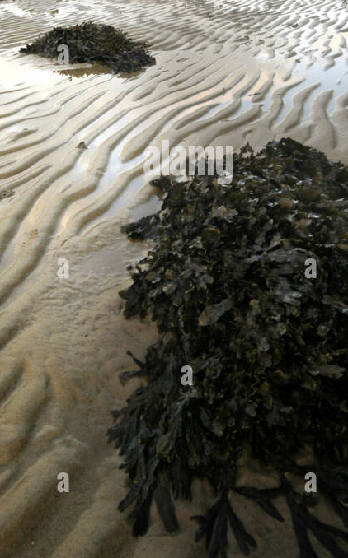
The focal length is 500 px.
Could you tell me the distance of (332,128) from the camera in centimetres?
434

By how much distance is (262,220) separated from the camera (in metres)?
2.34

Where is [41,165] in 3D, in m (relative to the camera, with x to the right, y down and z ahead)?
(-1.04, -0.90, 3.87)

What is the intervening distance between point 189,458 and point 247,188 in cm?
135

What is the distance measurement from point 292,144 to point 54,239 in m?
1.83

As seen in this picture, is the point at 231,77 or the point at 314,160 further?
the point at 231,77

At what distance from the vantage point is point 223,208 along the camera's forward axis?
2.37 meters

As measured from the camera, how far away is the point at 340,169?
341 cm

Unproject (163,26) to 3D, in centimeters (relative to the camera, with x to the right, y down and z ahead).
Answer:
(-18, -438, 808)

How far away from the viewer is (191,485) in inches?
75.3

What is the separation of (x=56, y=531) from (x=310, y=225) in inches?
62.1

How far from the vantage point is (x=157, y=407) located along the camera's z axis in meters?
2.07

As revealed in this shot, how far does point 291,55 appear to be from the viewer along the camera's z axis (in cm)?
640

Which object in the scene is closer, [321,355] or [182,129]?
[321,355]

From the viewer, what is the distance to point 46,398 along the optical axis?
225 centimetres

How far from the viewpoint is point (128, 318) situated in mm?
2628

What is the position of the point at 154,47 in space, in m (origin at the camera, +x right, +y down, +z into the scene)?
(-0.29, -3.44, 6.95)

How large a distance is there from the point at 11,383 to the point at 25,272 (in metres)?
0.76

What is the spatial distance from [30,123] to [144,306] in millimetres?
2814

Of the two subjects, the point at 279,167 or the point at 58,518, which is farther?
the point at 279,167

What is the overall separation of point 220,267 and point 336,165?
170 cm

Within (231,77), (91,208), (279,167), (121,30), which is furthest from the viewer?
(121,30)

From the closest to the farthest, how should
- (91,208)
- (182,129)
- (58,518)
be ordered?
(58,518), (91,208), (182,129)
